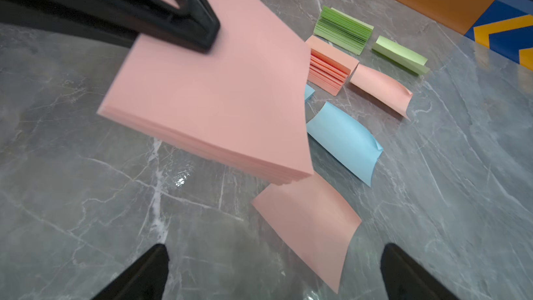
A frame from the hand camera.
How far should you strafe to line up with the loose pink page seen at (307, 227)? In the left-right direction, the loose pink page seen at (307, 227) is displaced from the claw by 2.6 centimeters right.
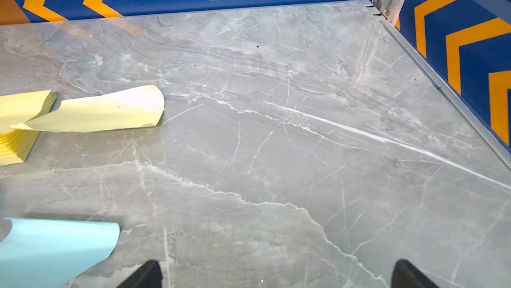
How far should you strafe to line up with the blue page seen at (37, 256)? In the left-right direction, the blue page seen at (37, 256) is displaced from the claw by 15.7 centimeters left.
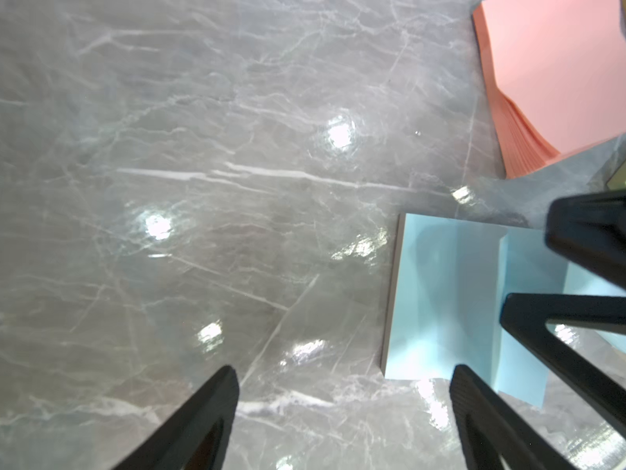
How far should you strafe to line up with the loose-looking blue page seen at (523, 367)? In the left-right direction, the loose-looking blue page seen at (523, 367) is displaced from the claw by 8.4 centimeters right.
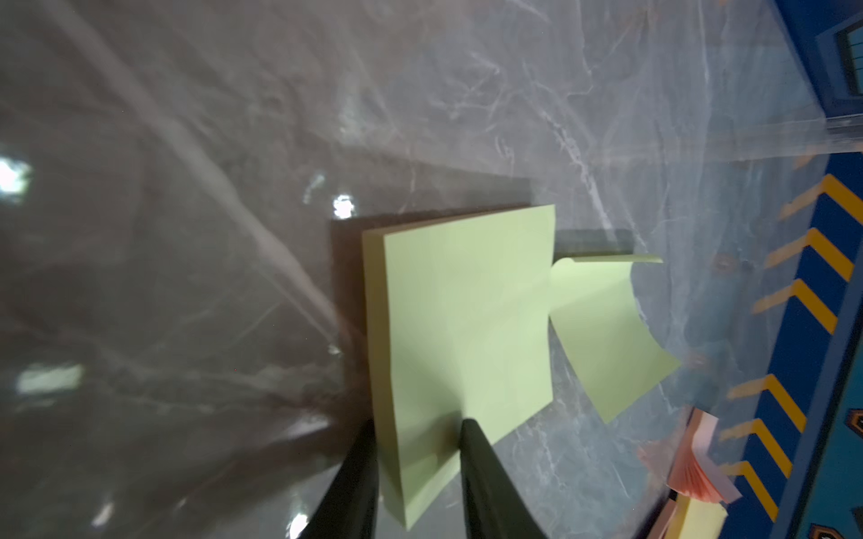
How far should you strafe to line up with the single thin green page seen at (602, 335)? In the left-right direction, the single thin green page seen at (602, 335) is displaced from the claw by 8.6 centimeters right.
